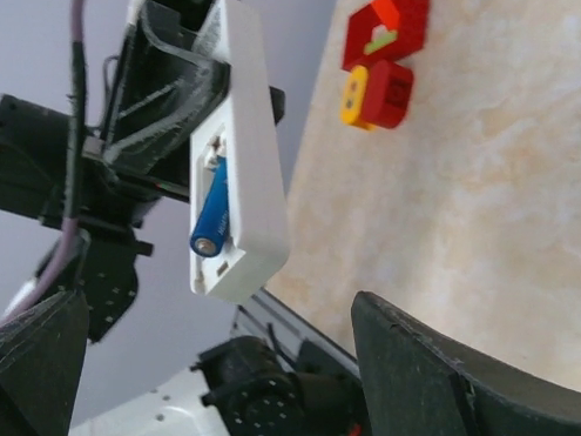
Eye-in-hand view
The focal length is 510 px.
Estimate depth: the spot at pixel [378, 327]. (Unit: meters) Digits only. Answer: 0.127
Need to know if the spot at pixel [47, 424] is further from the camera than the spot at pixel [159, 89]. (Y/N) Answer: N
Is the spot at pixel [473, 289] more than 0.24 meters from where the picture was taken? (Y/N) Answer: Y
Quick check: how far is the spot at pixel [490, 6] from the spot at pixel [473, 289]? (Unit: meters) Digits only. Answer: 0.242
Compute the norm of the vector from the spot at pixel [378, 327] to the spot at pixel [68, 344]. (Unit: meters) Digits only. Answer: 0.078
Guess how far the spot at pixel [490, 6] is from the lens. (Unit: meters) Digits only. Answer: 0.458
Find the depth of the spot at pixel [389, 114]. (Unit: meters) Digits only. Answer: 0.521
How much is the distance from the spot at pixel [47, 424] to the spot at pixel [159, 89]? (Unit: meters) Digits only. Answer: 0.178
